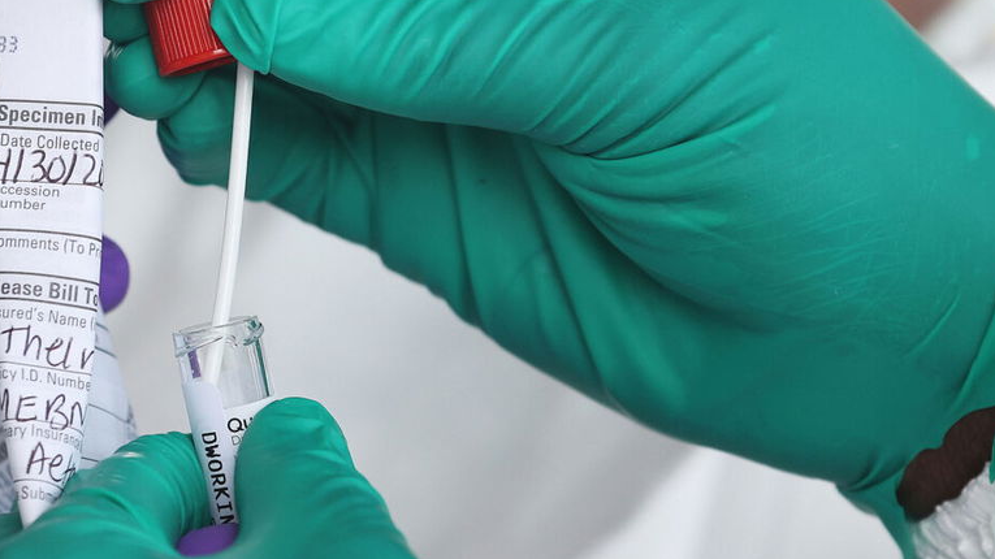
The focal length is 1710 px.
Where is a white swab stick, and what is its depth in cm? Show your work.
Pixel: (234, 208)
Edge pixels: (215, 381), (246, 68)
Apparent size = √((246 - 215)² + (381 - 68)²) = 315 px
Actual size ≈ 4.9 cm
Distance = focal length × actual size / apparent size = 1710 × 4.9 / 315 = 26.6 cm
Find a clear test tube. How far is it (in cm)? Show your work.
Pixel: (221, 399)
Edge pixels: (219, 524), (223, 324)
Apparent size = √((223 - 219)² + (524 - 324)²) = 200 px
Actual size ≈ 3.1 cm
Distance = focal length × actual size / apparent size = 1710 × 3.1 / 200 = 26.5 cm
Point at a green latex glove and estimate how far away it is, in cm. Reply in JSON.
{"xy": [691, 161], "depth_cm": 29.0}
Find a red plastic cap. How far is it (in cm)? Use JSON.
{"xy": [189, 25], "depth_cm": 26.3}
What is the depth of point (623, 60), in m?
0.282
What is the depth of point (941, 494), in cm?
32.9
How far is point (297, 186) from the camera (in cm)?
32.0
